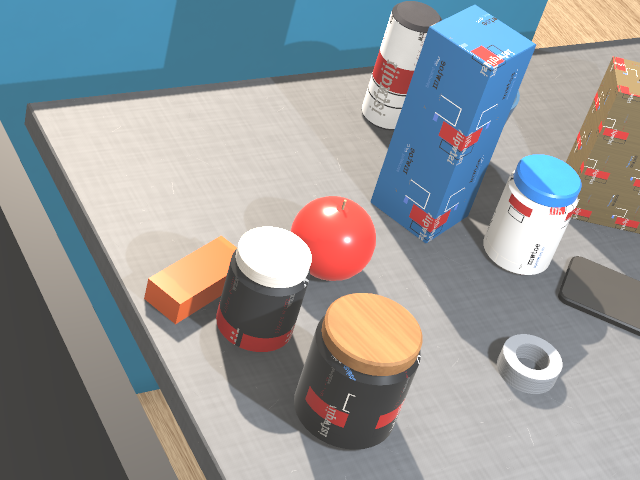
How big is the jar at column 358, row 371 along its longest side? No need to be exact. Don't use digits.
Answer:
thirteen centimetres
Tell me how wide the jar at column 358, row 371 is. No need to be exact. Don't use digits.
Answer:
eight centimetres
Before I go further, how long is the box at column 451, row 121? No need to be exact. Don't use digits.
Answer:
twenty-three centimetres
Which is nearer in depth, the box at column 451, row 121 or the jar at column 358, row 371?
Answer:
the jar
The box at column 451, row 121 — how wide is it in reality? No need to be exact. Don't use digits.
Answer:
ten centimetres
